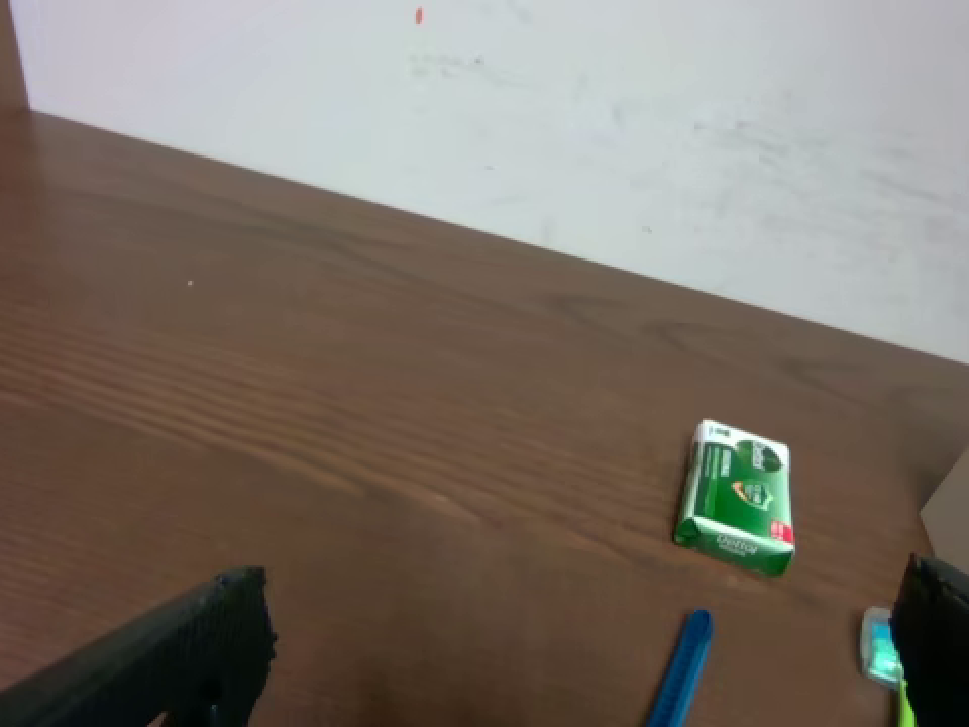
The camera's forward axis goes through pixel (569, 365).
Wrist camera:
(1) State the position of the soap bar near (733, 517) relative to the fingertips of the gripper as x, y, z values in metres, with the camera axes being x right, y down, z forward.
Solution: [0.083, 0.043, 0.236]
